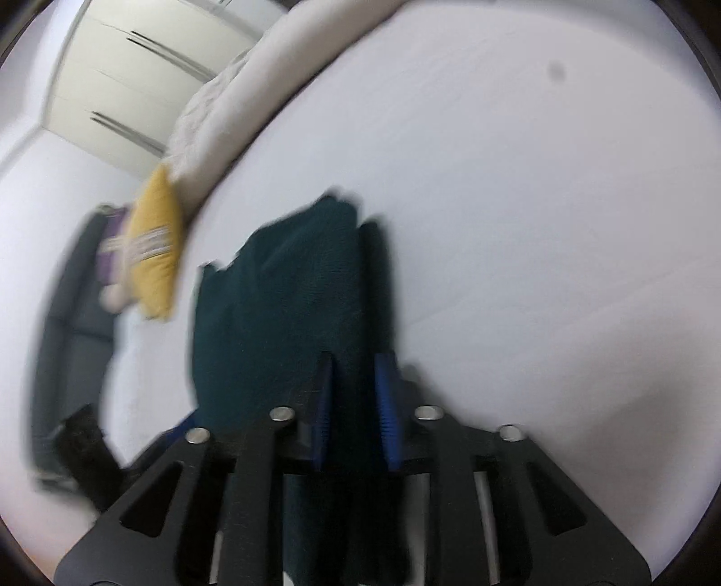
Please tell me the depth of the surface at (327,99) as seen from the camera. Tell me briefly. The camera sees the surface at (327,99) at a depth of 28 cm.
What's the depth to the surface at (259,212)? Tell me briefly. From the lens, the surface at (259,212) is about 29 cm away.
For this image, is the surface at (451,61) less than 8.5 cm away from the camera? no
